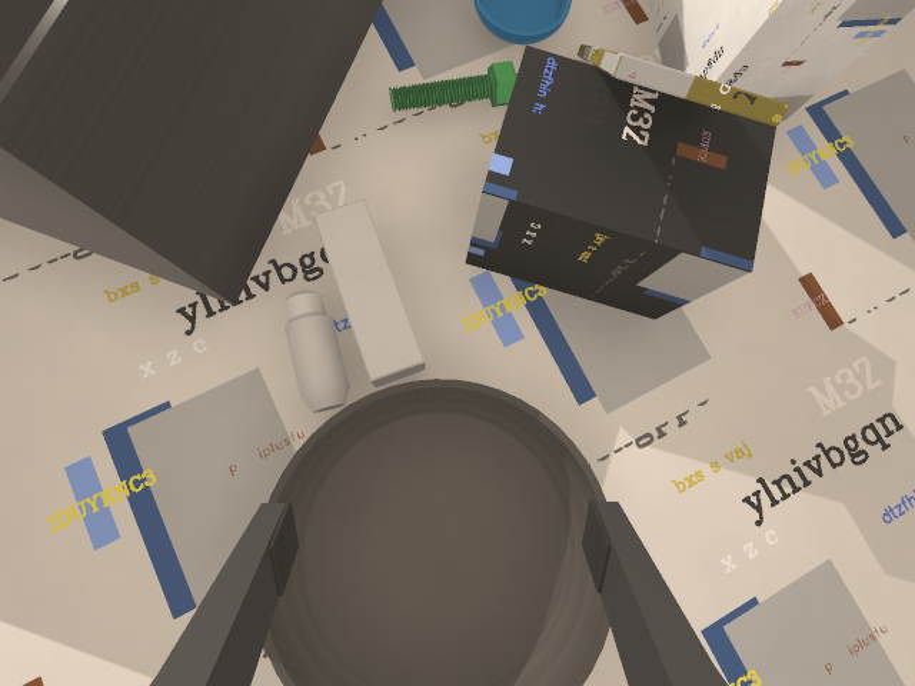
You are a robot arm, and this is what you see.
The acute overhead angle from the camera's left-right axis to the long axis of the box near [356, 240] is 69°.
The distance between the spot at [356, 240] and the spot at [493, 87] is 11.1 cm.
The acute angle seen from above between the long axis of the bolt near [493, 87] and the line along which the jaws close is 12°.
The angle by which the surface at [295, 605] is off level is 54°.
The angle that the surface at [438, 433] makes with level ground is 0°.
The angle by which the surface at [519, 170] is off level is 0°.
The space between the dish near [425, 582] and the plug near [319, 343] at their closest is 0.7 cm.
